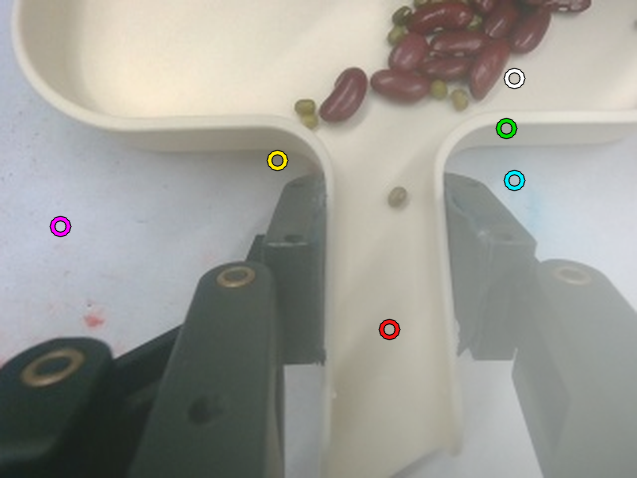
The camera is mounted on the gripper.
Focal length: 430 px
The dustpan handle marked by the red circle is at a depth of 0.09 m.
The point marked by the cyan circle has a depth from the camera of 0.11 m.
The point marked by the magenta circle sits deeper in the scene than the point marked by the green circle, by 0.04 m.
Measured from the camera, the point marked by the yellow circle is 0.12 m away.
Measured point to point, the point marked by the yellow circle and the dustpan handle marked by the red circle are 0.05 m apart.
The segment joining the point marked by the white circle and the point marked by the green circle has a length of 0.03 m.
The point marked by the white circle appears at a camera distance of 0.11 m.
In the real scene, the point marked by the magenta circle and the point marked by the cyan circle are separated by 0.12 m, point to point.
